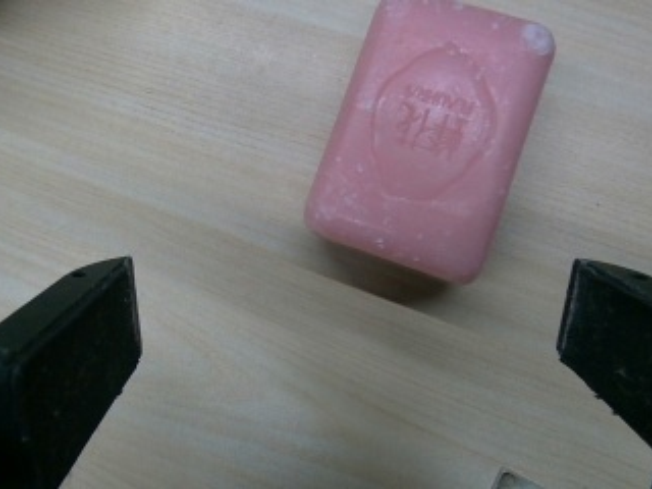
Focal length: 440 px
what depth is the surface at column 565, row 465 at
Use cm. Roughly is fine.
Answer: That's 14 cm.
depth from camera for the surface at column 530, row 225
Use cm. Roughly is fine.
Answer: Roughly 15 cm from the viewpoint.
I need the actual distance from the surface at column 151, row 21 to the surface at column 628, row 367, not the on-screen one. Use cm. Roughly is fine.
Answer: My estimate is 18 cm.
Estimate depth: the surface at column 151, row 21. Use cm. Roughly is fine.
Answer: Somewhere near 16 cm.
